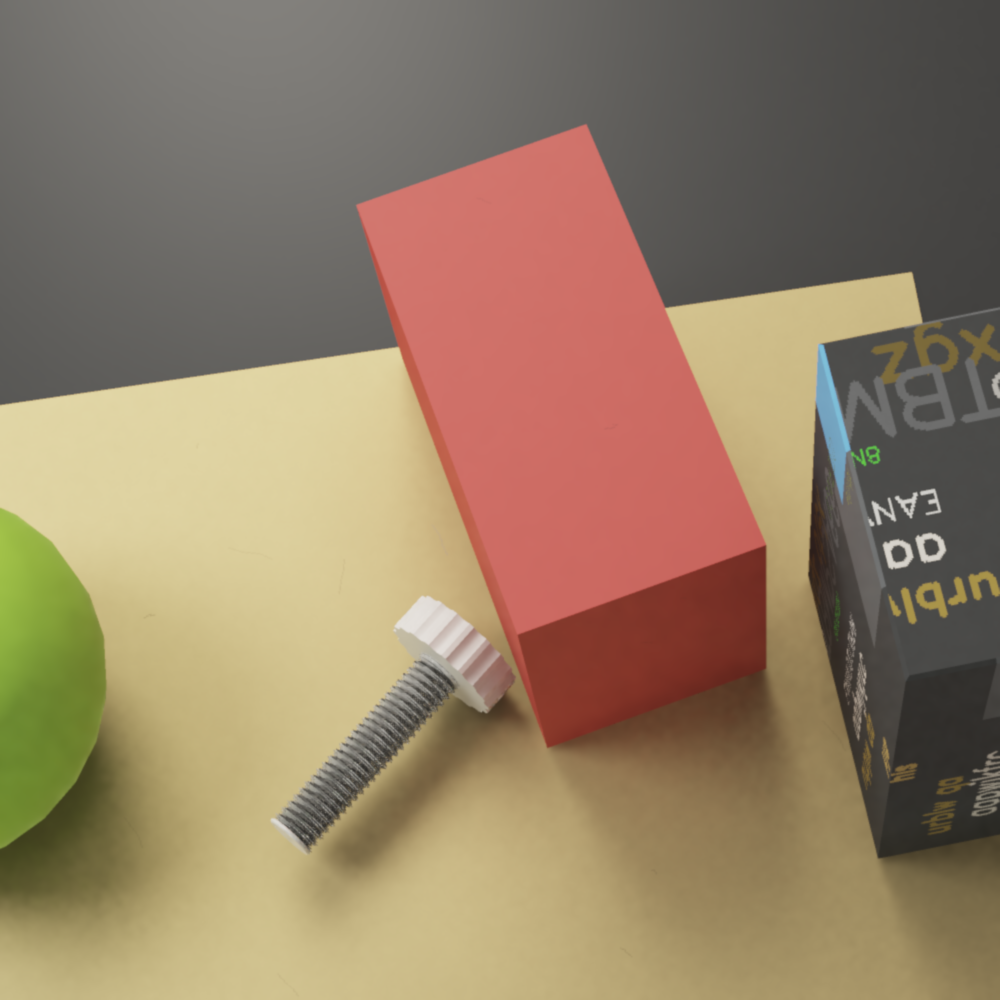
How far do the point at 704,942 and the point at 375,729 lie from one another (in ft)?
0.284

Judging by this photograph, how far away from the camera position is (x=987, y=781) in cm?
50.5

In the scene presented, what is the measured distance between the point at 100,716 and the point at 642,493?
0.441ft

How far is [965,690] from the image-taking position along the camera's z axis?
44.8cm

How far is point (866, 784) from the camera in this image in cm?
53.8

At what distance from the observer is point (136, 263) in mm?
627

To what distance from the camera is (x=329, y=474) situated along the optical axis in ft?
1.960

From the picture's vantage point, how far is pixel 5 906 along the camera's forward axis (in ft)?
1.844

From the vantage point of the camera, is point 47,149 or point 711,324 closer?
point 711,324

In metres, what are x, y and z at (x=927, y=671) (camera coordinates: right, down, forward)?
(0.076, 0.030, 0.437)

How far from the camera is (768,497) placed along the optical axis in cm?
58.4

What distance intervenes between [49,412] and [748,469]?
17.3cm

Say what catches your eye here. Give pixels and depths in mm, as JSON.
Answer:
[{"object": "block", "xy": [571, 435], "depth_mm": 513}]

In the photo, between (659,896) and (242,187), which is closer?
(659,896)

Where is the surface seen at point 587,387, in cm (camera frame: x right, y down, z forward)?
(1.8, -2.4, 51.7)

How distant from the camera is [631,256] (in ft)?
1.732

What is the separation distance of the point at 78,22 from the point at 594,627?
0.253 m
